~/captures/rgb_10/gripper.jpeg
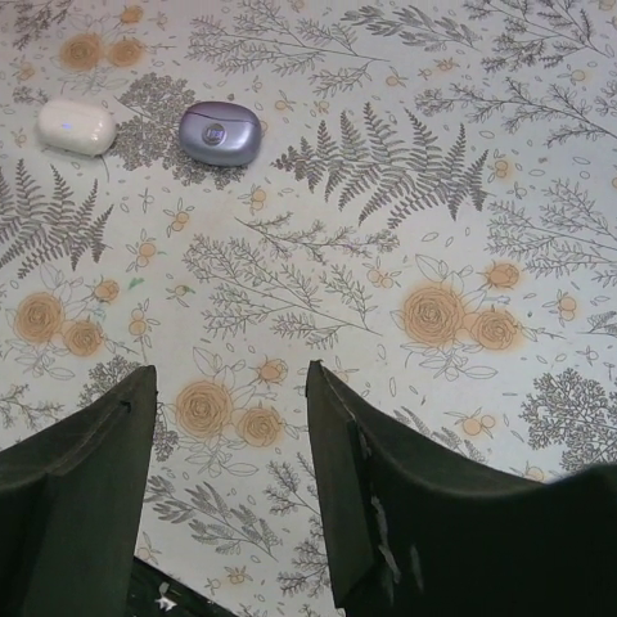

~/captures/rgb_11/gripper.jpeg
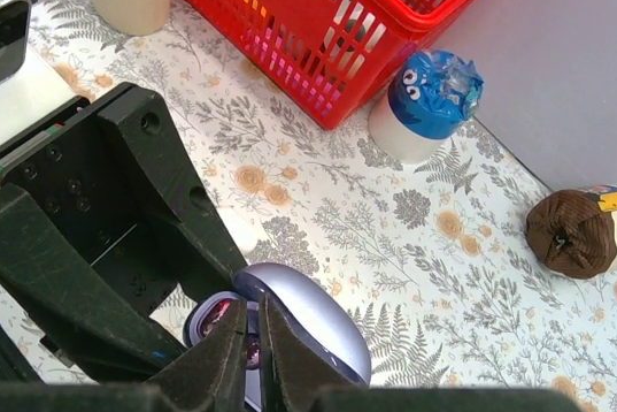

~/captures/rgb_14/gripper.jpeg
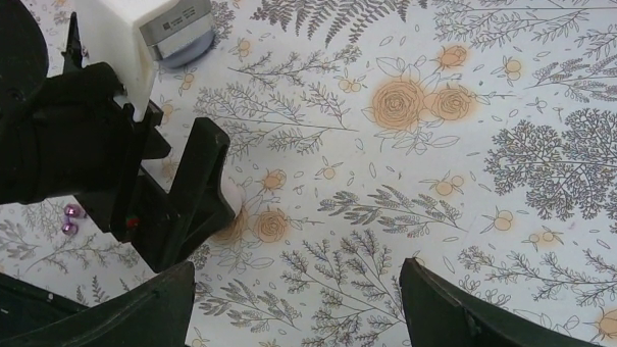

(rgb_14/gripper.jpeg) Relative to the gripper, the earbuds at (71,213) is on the left.
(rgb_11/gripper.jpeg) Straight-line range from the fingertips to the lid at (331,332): 28 millimeters.
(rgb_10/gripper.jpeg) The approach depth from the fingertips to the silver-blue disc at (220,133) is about 259 millimeters.
